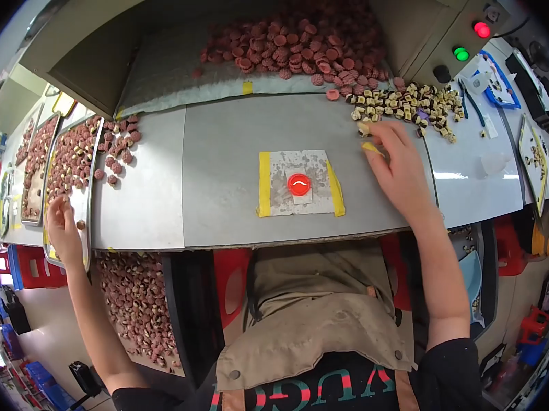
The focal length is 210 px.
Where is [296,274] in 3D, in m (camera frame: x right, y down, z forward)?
(0.043, 0.137, 0.400)

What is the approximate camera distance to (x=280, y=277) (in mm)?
401

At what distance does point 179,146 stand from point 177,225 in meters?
0.125

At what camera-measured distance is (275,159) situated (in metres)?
0.290

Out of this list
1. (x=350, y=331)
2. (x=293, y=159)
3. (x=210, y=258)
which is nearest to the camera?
(x=350, y=331)

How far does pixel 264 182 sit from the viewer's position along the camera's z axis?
28.6cm

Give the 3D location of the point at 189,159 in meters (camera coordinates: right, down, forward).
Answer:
(-0.129, -0.071, 0.300)

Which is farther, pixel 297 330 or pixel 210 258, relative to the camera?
pixel 210 258

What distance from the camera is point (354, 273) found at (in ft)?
1.274

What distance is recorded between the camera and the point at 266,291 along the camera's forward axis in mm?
400

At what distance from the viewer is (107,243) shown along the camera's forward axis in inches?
11.48

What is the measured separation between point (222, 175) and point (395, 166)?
0.232 meters

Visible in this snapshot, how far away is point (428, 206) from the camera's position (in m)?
0.209

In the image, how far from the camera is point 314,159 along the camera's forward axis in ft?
0.941

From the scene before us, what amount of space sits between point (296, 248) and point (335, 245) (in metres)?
0.080

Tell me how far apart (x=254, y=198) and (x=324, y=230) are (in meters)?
0.105

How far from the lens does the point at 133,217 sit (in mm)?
295

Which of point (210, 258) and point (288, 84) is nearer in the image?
point (288, 84)

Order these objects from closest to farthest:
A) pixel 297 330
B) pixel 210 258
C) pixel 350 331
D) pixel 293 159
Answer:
1. pixel 350 331
2. pixel 297 330
3. pixel 293 159
4. pixel 210 258

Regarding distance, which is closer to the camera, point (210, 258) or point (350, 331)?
point (350, 331)

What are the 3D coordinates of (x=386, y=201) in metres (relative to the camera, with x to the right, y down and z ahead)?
(0.163, -0.006, 0.276)

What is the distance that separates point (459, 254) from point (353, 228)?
642 mm

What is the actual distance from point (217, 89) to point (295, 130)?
145mm
